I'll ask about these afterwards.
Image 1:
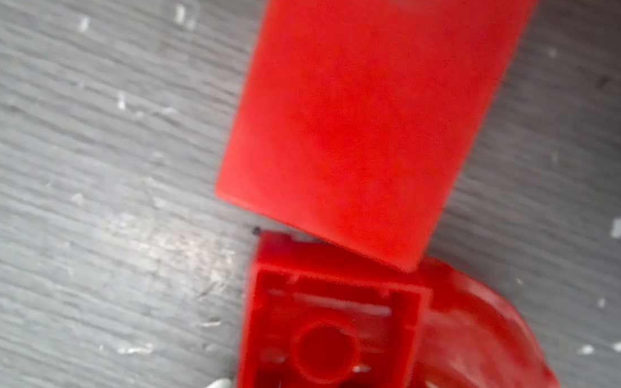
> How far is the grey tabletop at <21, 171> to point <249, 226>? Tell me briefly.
5.5 cm
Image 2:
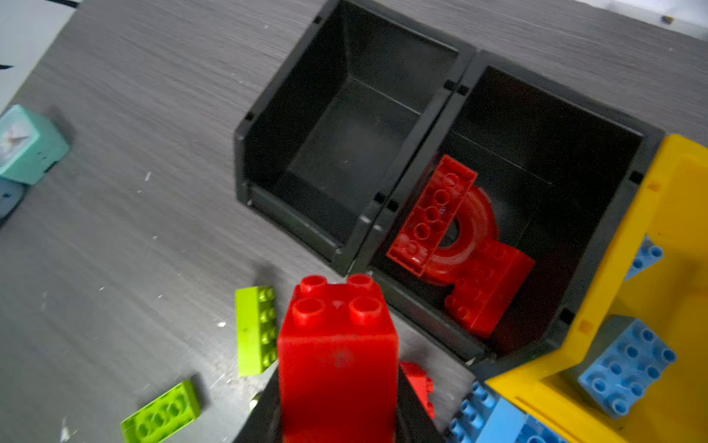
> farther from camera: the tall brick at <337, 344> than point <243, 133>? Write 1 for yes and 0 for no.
0
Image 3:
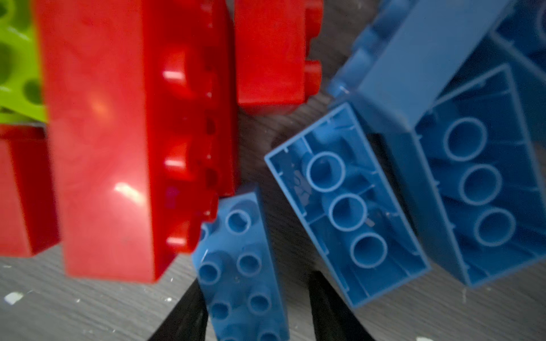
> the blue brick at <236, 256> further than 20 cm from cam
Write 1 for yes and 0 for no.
0
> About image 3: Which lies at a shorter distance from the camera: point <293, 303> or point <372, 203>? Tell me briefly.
point <372, 203>
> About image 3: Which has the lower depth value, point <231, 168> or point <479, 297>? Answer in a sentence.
Point <231, 168> is the nearer one.
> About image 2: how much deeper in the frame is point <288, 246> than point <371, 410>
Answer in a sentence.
Point <288, 246> sits 17.3 cm further back.
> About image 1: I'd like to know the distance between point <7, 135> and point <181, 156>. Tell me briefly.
Roughly 4.1 cm in a straight line.
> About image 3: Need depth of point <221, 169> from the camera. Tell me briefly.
Approximately 6.7 cm.
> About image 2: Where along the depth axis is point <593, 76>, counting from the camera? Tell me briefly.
About 24.4 cm.
